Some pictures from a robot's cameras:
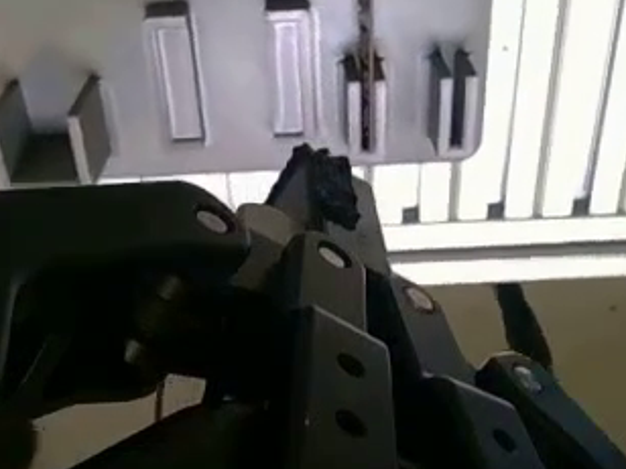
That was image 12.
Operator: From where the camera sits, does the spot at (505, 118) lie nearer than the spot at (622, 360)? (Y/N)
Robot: Y
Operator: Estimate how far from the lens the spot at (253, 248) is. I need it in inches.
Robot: Close to 4.7 inches.
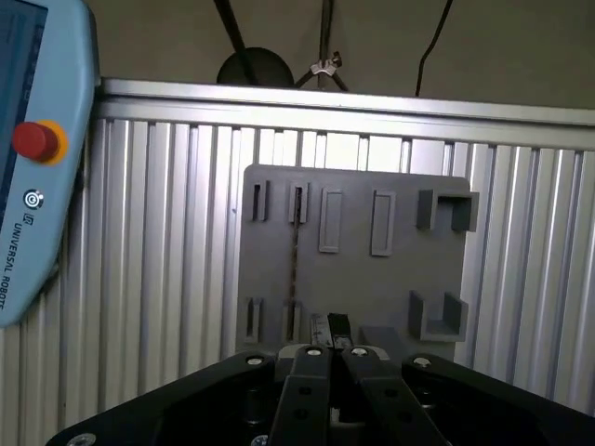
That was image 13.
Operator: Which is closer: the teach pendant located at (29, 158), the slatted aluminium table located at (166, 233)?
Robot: The teach pendant is the nearer one.
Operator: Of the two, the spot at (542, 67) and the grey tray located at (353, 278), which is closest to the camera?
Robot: The grey tray located at (353, 278) is nearer the lens.
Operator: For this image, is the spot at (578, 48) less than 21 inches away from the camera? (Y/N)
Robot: N
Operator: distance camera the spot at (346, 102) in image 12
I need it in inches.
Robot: 12.8 inches from the camera.
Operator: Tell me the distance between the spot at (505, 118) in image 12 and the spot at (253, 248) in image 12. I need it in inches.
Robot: roughly 10.1 inches
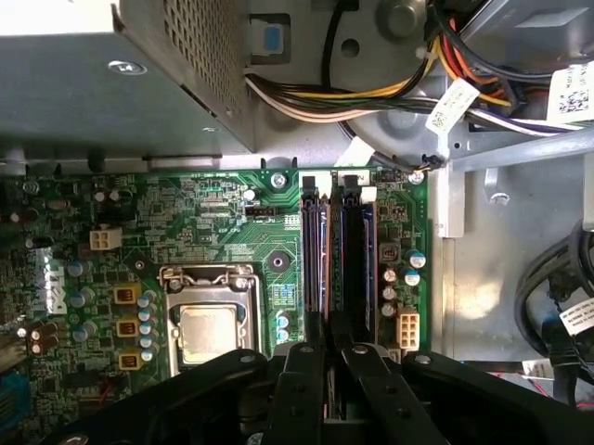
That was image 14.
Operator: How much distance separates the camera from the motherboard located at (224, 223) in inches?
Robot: It's roughly 7.7 inches from the lens.
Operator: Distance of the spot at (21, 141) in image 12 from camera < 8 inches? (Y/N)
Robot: N
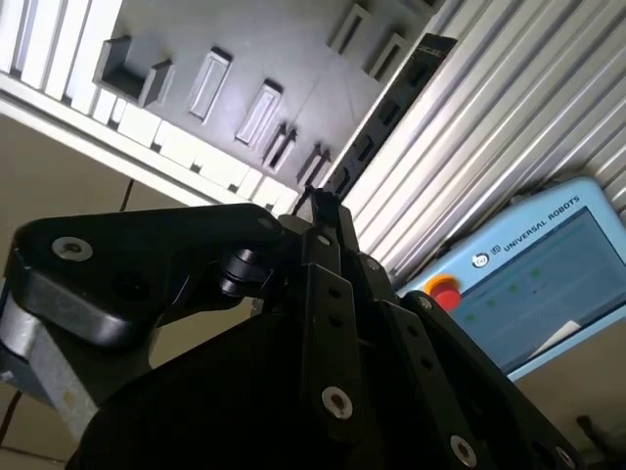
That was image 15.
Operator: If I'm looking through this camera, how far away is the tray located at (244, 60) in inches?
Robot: It's about 12.2 inches away.
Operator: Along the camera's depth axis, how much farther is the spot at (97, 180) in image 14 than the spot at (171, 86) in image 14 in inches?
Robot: That's about 4.7 inches.
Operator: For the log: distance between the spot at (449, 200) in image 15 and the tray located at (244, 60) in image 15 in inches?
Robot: approx 9.3 inches
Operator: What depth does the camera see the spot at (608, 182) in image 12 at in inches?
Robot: Its depth is about 14.5 inches.
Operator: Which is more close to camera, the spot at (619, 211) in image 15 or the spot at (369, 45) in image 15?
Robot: The closer one is the spot at (369, 45) in image 15.
